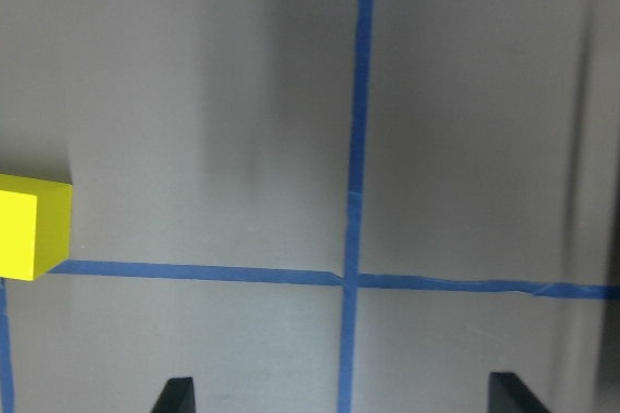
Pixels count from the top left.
claw tip to the block at (10,220) distance: 22.4 cm
